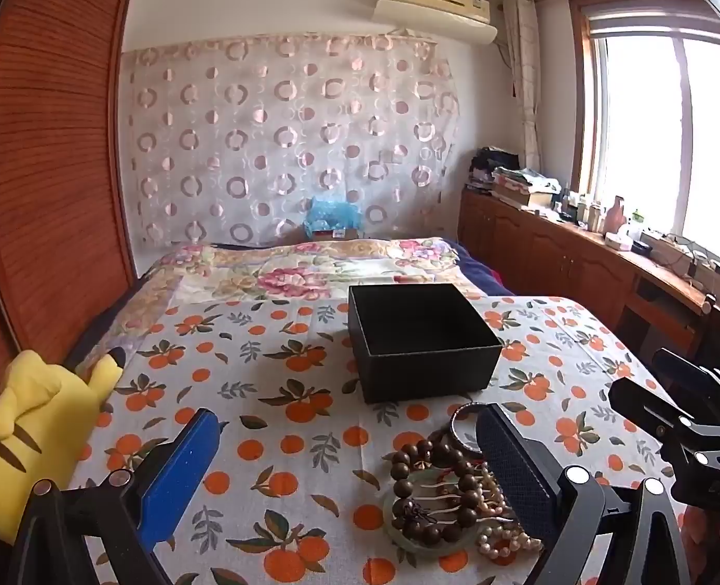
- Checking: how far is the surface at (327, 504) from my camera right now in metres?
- 0.19 m.
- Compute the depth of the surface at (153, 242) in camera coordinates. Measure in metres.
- 1.91 m.
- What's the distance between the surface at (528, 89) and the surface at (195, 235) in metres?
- 2.53 m.
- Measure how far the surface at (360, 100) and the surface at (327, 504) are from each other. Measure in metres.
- 2.20 m.
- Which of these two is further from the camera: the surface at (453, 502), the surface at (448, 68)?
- The surface at (448, 68).
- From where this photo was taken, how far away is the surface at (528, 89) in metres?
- 1.65 m.
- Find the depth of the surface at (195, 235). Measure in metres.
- 1.98 m.
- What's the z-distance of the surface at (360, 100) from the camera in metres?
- 1.86 m.
